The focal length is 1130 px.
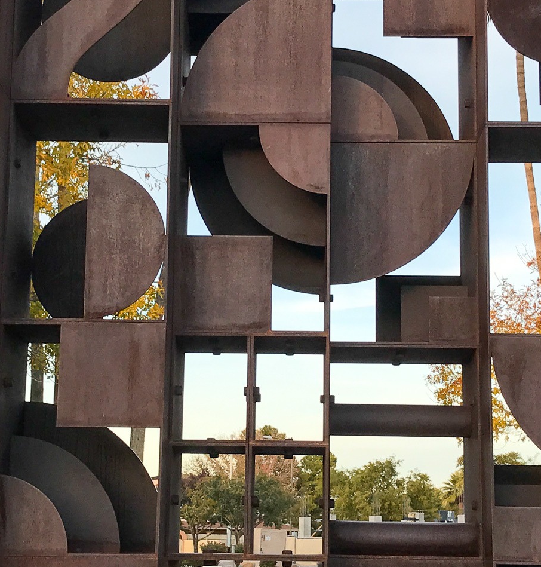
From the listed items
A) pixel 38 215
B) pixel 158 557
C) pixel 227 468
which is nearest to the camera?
pixel 158 557

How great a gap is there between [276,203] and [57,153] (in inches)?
310

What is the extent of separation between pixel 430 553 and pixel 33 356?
8682mm

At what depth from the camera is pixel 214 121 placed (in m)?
6.58

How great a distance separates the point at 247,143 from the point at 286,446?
6.11 ft

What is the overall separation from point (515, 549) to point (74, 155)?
9.50 metres

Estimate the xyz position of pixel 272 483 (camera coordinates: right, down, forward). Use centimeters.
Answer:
(8, 712, 4014)

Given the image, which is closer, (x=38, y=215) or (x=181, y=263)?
(x=181, y=263)

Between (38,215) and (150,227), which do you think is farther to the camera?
(38,215)

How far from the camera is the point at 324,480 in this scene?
235 inches

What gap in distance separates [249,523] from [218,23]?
3138 mm

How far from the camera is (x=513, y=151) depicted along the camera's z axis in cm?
679

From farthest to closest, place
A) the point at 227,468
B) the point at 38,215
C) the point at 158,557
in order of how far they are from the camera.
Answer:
1. the point at 227,468
2. the point at 38,215
3. the point at 158,557

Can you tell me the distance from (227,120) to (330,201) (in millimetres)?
762

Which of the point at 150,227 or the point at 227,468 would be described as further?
the point at 227,468

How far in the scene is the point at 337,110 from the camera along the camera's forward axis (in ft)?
22.5

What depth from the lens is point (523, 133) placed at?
21.6 feet

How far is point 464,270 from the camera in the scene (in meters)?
6.85

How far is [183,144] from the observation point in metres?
6.76

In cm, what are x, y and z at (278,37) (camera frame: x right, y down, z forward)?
(5, -145, 669)

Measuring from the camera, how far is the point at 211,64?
6683 millimetres

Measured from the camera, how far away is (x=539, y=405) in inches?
248

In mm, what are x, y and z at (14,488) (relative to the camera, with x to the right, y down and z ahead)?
(-1369, 1099, 6109)
